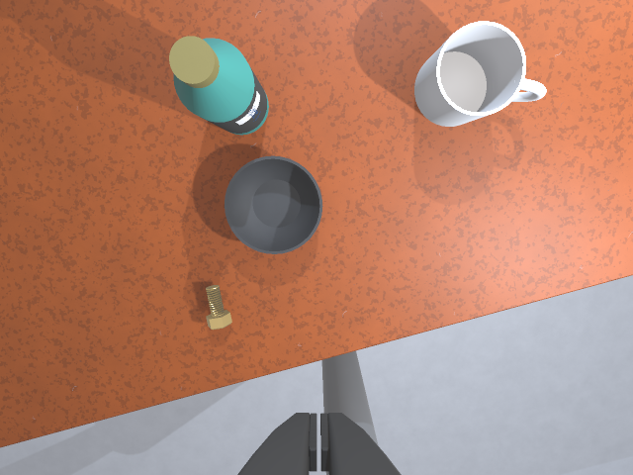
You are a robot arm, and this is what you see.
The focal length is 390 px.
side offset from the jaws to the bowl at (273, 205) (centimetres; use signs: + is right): -5.0
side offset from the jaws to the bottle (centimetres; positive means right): -7.2
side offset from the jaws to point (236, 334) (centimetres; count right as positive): -9.7
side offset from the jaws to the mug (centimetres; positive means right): 16.8
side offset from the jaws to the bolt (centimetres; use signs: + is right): -11.5
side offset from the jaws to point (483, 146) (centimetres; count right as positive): 18.4
